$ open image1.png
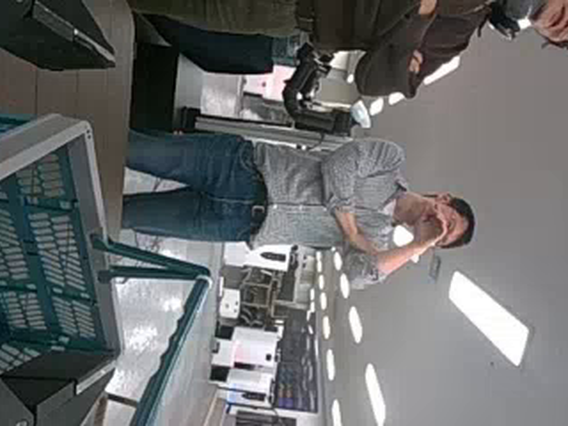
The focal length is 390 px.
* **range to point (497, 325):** 269.9 centimeters.
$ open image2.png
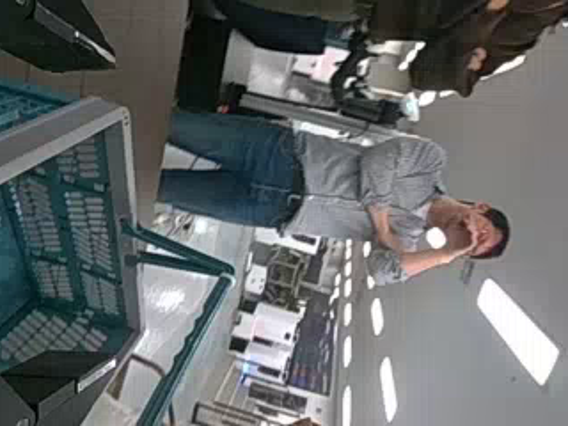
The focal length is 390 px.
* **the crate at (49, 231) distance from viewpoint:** 43.2 centimeters.
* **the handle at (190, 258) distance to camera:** 40.3 centimeters.
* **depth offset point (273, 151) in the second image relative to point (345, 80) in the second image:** -73.3 centimeters.
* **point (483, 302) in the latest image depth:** 320.9 centimeters.
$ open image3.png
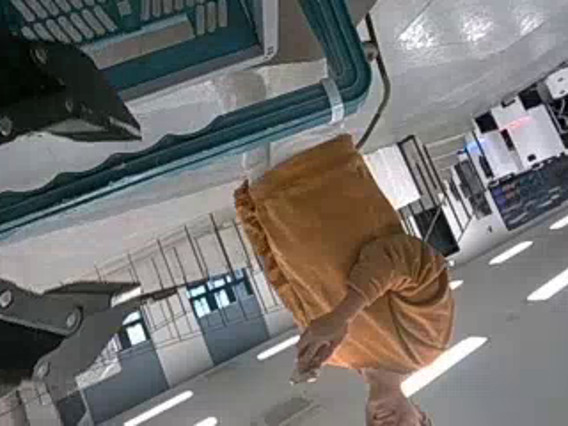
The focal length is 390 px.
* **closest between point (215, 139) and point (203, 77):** Point (215, 139).
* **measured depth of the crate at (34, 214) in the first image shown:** 38.9 centimeters.
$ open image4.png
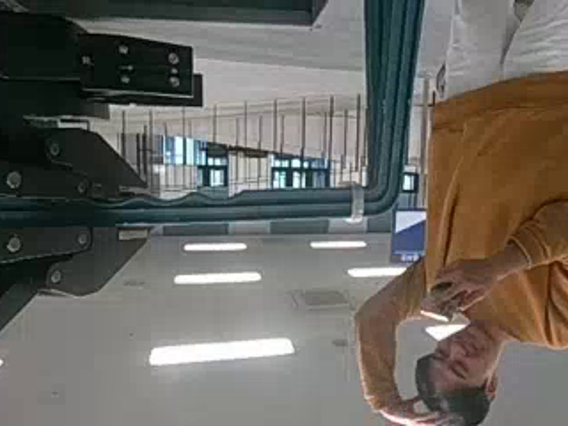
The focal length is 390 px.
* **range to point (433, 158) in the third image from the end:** 126.1 centimeters.
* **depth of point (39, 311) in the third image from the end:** 49.1 centimeters.
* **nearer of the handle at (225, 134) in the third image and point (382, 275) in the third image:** The handle at (225, 134) in the third image.
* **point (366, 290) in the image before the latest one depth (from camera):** 99.2 centimeters.
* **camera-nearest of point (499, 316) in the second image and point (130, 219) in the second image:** Point (130, 219) in the second image.
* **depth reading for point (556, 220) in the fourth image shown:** 83.9 centimeters.
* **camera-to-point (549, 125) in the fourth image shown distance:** 88.1 centimeters.
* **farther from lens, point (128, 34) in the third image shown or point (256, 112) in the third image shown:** Point (128, 34) in the third image shown.
